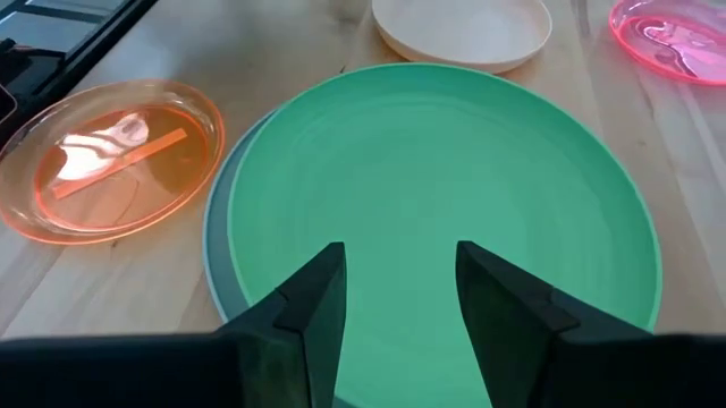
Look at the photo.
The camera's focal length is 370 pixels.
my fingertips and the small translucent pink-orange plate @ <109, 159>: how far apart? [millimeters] It's 267mm.
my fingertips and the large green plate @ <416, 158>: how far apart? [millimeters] It's 177mm.
